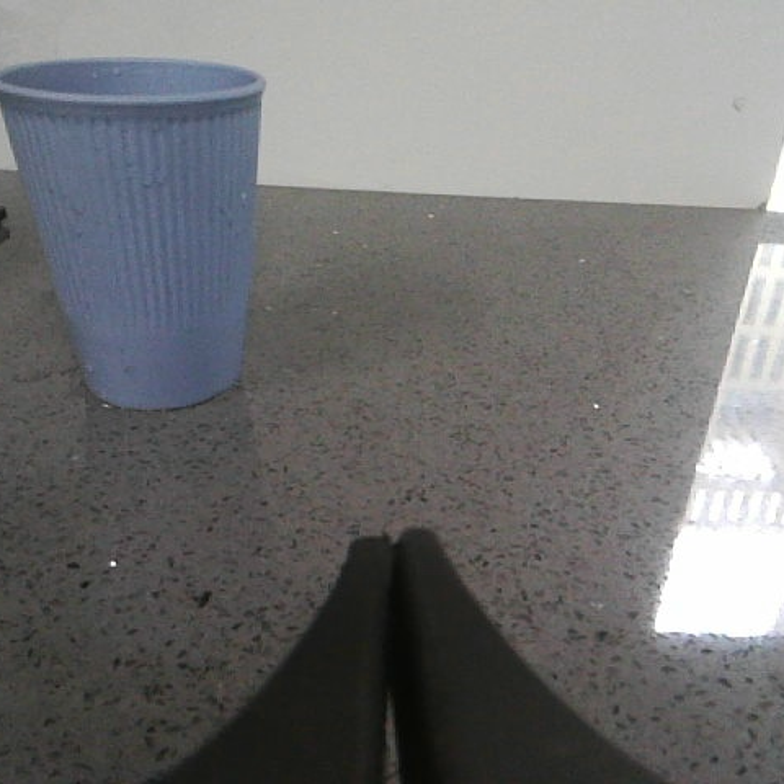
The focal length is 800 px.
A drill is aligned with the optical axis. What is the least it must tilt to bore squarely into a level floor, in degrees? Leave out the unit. 60
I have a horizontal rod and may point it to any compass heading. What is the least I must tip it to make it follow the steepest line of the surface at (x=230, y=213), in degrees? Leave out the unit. 83
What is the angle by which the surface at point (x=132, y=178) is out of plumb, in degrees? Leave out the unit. 6
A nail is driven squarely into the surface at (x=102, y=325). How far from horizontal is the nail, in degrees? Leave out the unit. 9
